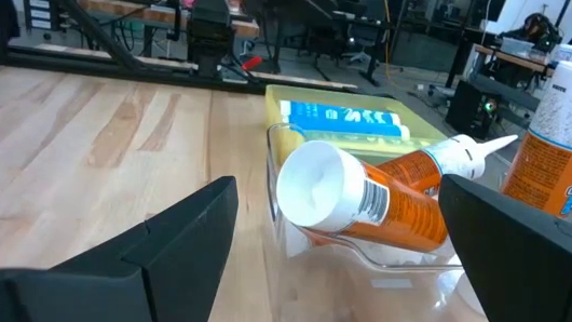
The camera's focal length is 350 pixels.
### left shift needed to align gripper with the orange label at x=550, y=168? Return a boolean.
False

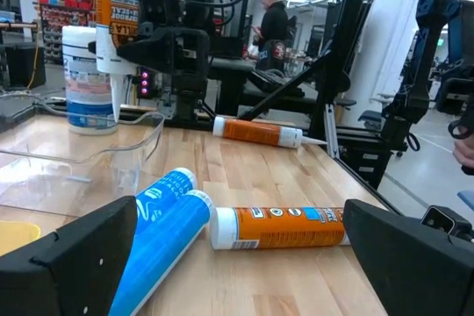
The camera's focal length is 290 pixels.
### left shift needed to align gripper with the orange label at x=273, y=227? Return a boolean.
False

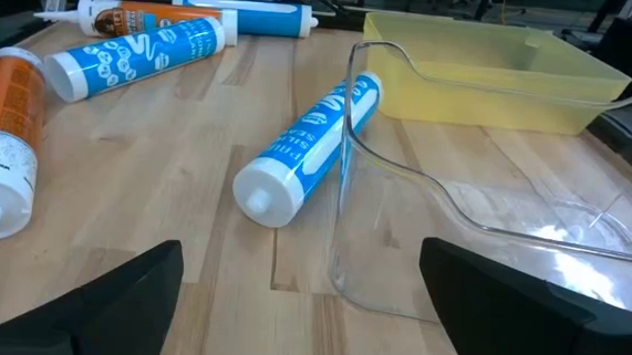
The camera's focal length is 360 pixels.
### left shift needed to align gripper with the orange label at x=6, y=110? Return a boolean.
True

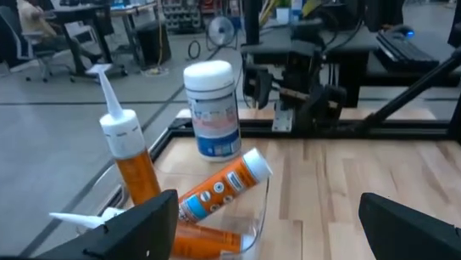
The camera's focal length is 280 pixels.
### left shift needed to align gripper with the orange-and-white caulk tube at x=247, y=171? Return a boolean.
True

